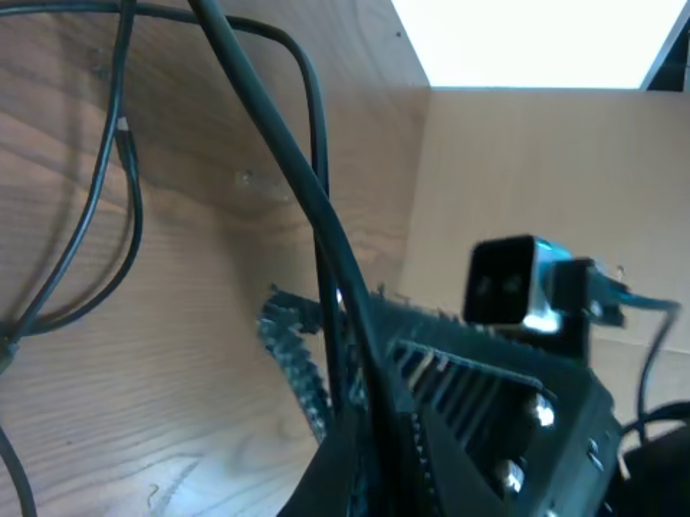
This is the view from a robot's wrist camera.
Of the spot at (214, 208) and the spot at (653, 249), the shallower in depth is the spot at (214, 208).
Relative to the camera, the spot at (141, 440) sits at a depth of 13 in.
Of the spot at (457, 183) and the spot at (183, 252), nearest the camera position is the spot at (183, 252).
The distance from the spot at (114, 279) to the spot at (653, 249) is 27 in.
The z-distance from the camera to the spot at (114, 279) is 11 in.
